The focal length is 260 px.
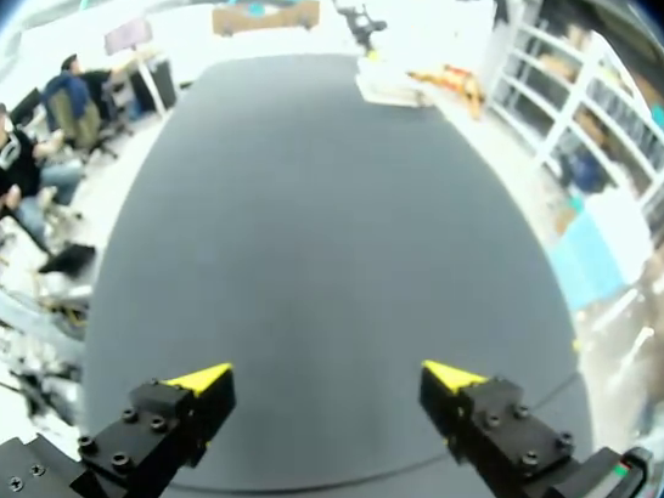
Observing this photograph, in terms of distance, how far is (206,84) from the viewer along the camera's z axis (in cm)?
59.3

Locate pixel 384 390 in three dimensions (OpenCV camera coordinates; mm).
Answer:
(51, 133, 215)

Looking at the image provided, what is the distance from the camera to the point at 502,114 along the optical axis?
2.554 meters

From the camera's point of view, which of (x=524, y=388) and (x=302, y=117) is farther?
(x=302, y=117)

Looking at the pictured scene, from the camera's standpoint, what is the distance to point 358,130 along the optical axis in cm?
45.3

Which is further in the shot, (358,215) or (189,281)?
(358,215)

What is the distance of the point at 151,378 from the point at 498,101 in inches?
172.28

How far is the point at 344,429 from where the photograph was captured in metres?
0.192

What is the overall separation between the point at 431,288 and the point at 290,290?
15.9 centimetres

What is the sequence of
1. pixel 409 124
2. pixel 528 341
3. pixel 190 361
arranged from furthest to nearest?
pixel 409 124
pixel 528 341
pixel 190 361

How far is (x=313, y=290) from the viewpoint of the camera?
267 millimetres

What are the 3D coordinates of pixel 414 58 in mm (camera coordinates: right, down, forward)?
(981, -2308, 2380)

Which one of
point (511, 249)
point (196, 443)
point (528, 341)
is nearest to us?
point (196, 443)

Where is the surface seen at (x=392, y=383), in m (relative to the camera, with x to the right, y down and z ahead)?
(0.059, 0.128, 0.220)

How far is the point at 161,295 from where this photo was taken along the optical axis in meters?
0.244

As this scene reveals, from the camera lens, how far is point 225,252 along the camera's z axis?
28.3cm

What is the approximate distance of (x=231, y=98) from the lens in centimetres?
51.8

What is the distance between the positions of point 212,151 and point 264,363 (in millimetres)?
356

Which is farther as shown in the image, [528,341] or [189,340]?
[528,341]

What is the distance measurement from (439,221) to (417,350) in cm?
18.6

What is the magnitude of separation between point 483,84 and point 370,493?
4054 millimetres

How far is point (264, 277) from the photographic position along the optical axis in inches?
10.62

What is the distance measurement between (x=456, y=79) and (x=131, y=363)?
3.762m
